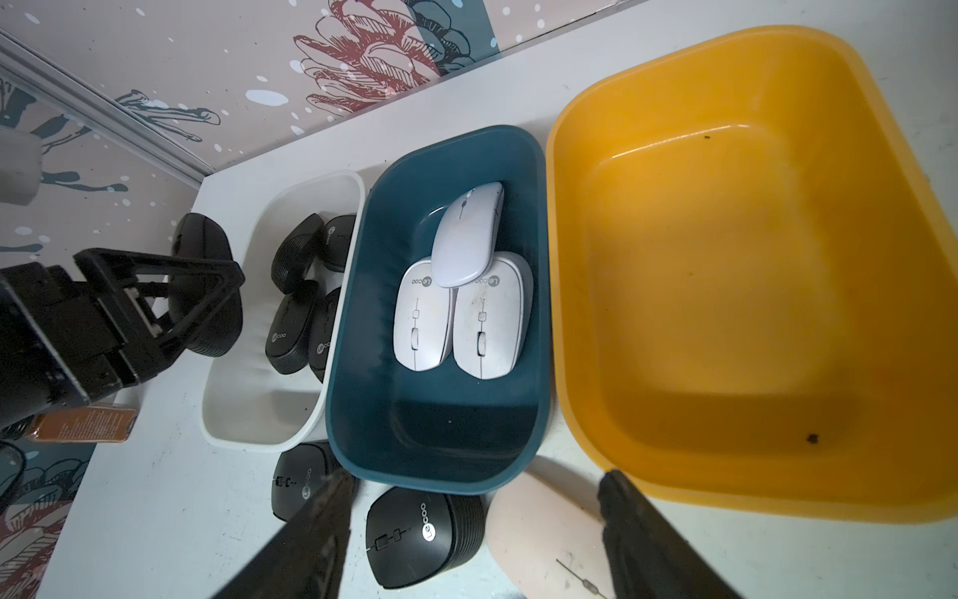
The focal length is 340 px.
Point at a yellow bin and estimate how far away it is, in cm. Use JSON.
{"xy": [725, 291], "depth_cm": 22.0}
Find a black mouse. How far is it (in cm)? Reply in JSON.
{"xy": [414, 538], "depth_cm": 22.3}
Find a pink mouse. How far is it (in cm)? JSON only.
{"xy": [549, 538], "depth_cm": 19.7}
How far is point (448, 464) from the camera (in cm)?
23.0
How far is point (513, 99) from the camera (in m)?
0.366
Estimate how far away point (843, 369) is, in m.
0.184
